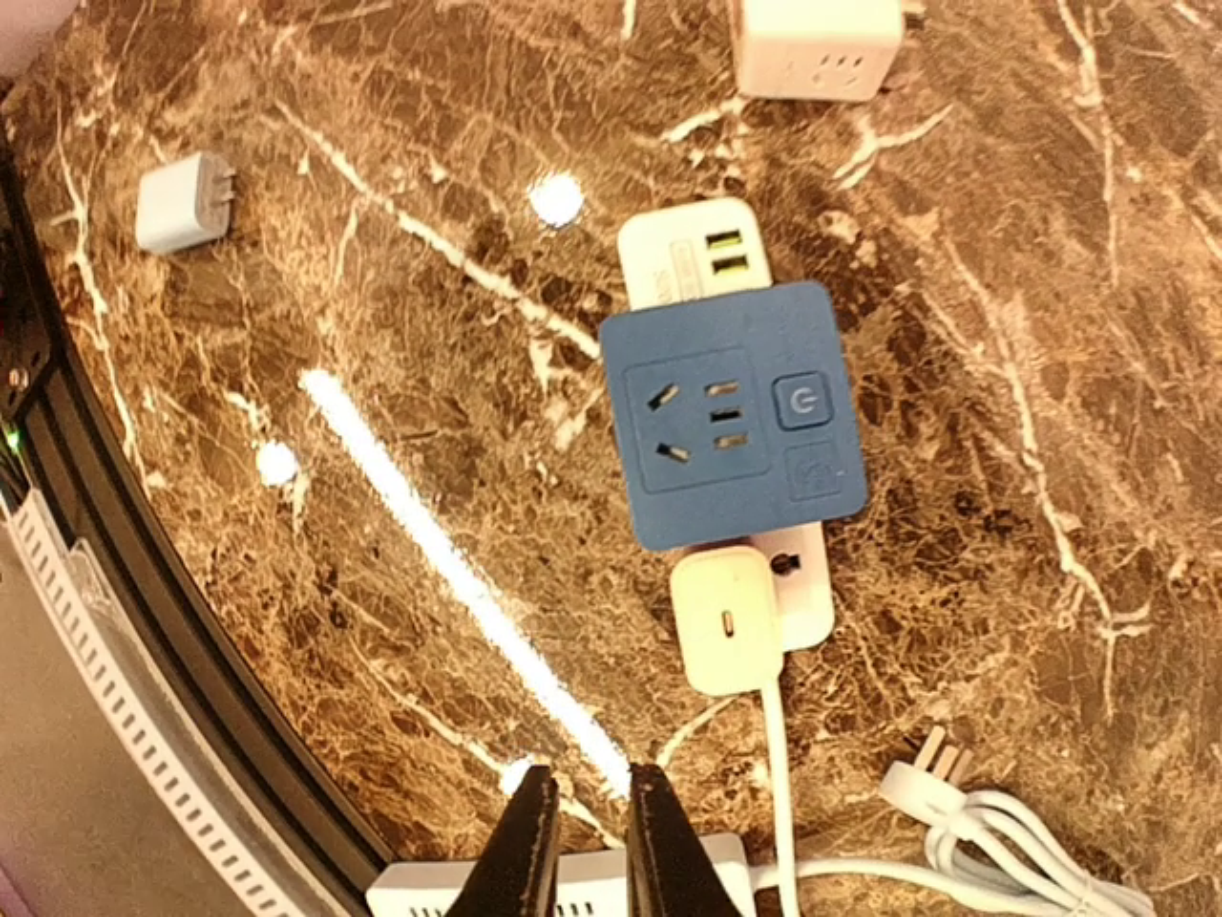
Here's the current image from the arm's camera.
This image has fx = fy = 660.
Q1. Does the blue socket adapter exceed the width that fits between gripper fingers opened to 0.98 inches? Answer yes or no.
A1. yes

Q2. If someone dragged the white power strip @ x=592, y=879 to the blue socket adapter, would that drag bring the object closer to the camera or farther from it?
A2. farther

Q3. To get to the white power strip, what vertical direction in the photo does the blue socket adapter need to move in?
A3. down

